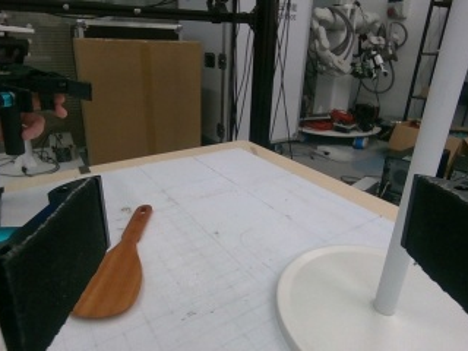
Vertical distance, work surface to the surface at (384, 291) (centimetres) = 3
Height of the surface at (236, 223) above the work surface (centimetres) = 0
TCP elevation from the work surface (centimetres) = 20
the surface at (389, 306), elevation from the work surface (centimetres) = 2
